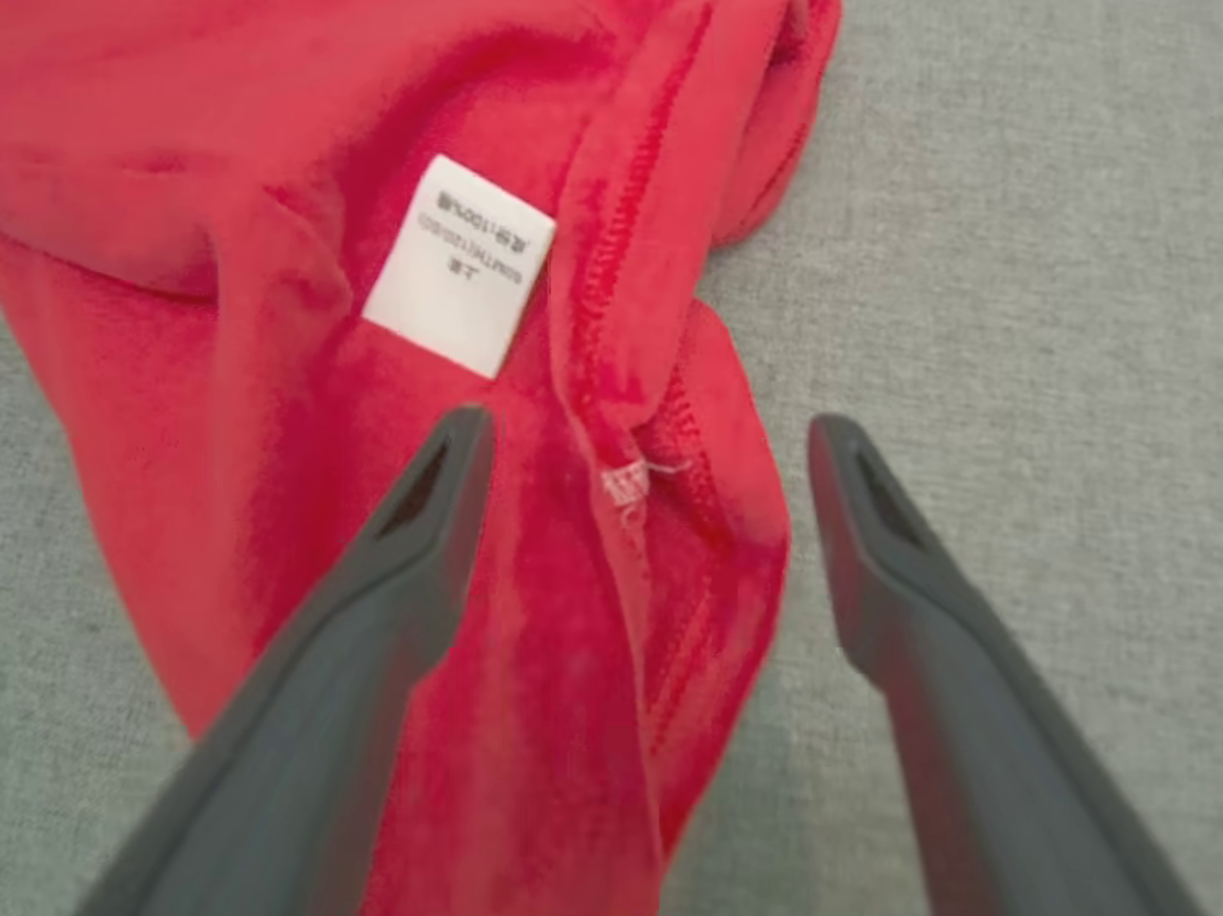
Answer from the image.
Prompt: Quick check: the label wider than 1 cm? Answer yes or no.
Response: Yes.

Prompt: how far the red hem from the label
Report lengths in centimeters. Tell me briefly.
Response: The distance of the red hem from the label is about 3.9 cm.

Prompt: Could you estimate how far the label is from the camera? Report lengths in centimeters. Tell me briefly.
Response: Along the camera's viewing axis, the label is 13.9 cm out.

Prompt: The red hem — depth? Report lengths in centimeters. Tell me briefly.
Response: In camera coordinates, the red hem has a depth of 13.5 cm.

